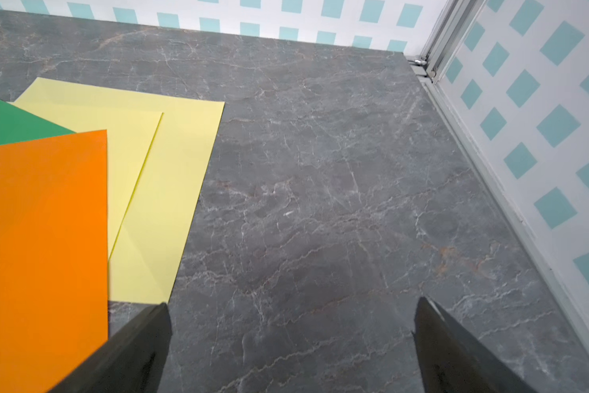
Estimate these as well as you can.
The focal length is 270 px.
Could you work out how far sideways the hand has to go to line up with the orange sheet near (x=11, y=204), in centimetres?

19.9 centimetres left

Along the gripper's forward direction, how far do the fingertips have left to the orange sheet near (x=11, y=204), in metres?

0.098 metres

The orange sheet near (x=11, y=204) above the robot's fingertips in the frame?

yes

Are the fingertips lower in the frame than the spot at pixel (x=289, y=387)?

no

